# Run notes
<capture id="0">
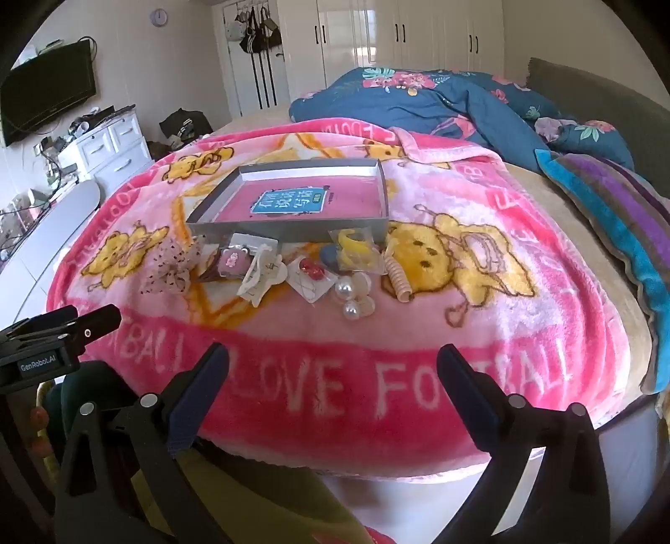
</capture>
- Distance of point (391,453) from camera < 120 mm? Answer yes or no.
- No.
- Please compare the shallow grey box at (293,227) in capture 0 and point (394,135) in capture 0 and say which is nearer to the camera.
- Should be the shallow grey box at (293,227) in capture 0.
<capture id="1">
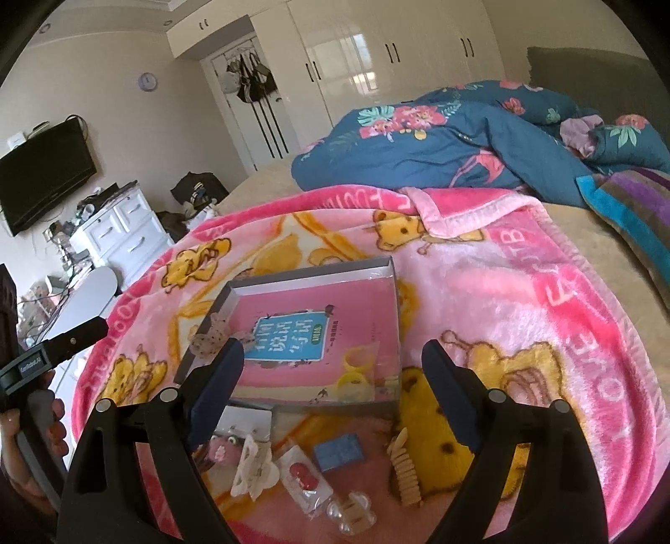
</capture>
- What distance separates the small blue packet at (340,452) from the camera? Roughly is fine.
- Looks like 195 mm.
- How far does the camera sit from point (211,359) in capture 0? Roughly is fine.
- It's 89 mm away.
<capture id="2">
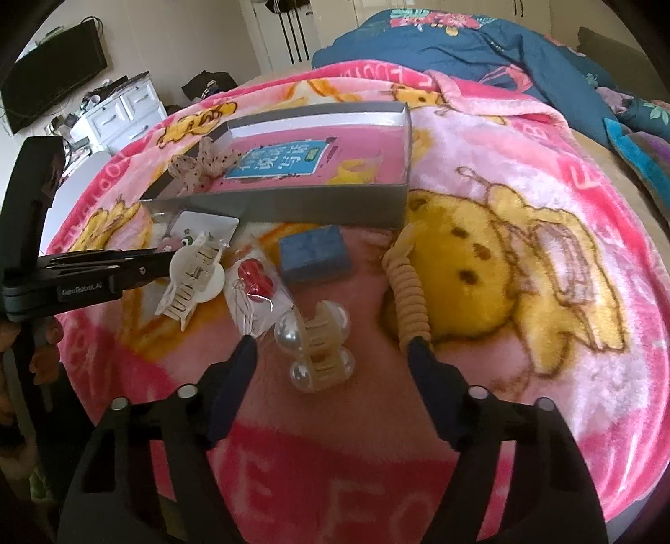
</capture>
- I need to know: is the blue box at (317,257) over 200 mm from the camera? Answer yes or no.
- No.
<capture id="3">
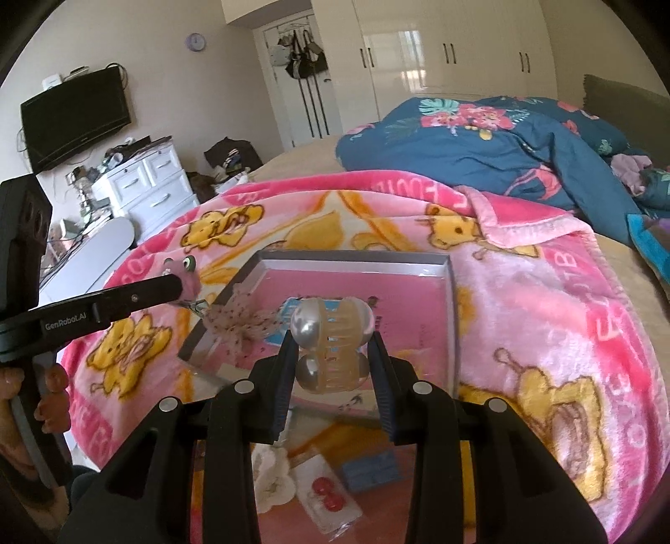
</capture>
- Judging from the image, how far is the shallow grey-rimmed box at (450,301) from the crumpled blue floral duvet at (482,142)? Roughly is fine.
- About 368 mm.
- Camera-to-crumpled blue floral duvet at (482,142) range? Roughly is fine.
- Around 412 mm.
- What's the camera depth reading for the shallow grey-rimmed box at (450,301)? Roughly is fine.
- Estimated at 285 mm.
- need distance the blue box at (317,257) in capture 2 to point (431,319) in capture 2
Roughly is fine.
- Approximately 77 mm.
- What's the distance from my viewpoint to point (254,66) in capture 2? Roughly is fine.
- 2369 mm.
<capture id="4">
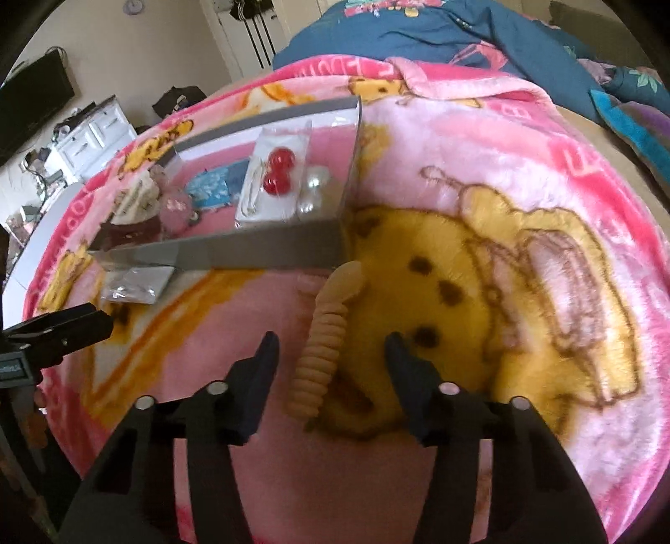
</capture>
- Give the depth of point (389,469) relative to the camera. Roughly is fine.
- Roughly 81 mm.
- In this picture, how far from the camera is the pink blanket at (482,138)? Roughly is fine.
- It's roughly 195 mm from the lens.
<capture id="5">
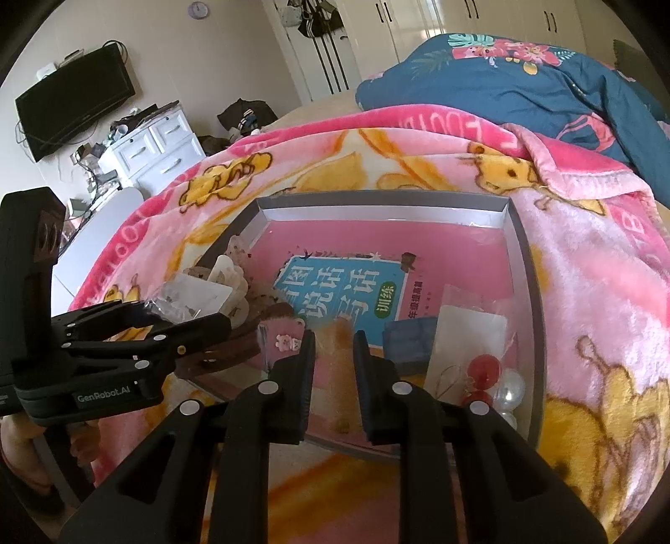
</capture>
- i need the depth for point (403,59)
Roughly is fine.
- The depth is 1660 mm.
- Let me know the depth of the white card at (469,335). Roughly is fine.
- 112 mm from the camera.
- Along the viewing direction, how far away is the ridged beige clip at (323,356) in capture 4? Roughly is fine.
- The camera is 112 mm from the ridged beige clip at (323,356) in capture 4.
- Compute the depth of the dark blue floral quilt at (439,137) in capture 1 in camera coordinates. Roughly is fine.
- Depth: 475 mm.
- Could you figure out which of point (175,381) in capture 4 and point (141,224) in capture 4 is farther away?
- My answer is point (141,224) in capture 4.
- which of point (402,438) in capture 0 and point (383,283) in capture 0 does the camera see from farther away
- I'd go with point (383,283) in capture 0.
